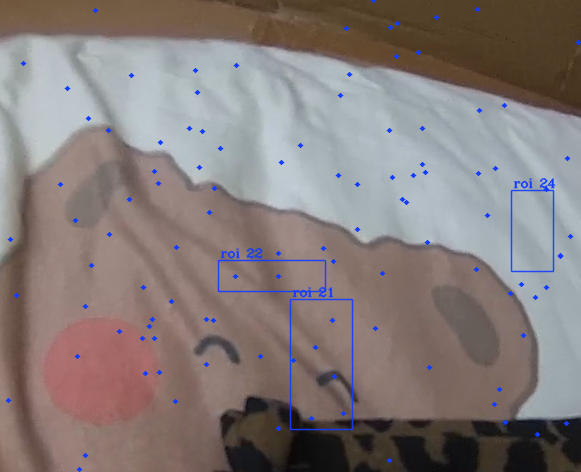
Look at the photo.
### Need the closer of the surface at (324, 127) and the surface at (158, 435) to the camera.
The surface at (158, 435).

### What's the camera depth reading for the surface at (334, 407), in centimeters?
16.8 cm.

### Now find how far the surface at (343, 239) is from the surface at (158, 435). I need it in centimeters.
10.2 cm.

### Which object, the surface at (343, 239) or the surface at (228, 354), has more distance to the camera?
The surface at (343, 239).

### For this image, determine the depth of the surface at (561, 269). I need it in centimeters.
23.6 cm.

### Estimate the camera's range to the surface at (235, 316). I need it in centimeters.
18.1 cm.

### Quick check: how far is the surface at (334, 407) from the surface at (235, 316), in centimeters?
4.3 cm.

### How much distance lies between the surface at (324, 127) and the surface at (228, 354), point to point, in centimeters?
12.9 cm.

